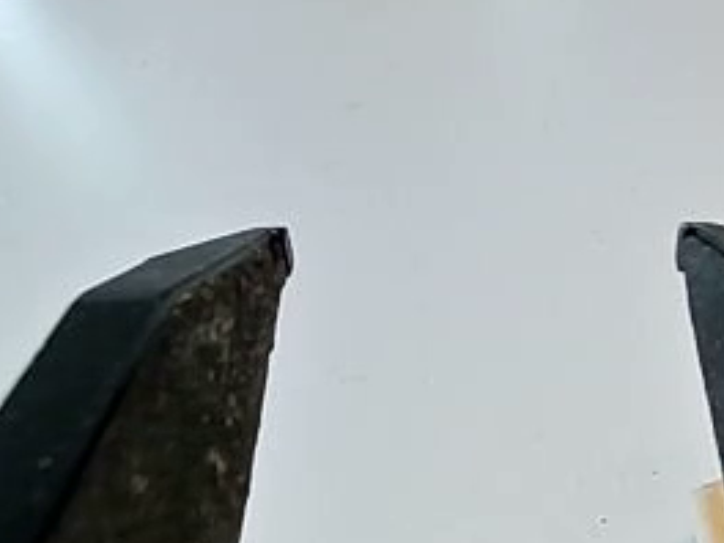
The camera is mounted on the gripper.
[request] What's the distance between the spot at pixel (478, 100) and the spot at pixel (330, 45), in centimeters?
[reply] 11.3 centimeters
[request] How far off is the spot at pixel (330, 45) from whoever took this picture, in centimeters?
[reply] 41.2 centimeters
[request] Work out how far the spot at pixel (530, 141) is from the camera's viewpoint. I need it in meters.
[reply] 0.296 meters
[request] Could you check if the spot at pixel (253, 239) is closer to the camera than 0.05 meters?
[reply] no
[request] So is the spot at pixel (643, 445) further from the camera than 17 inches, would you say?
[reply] no
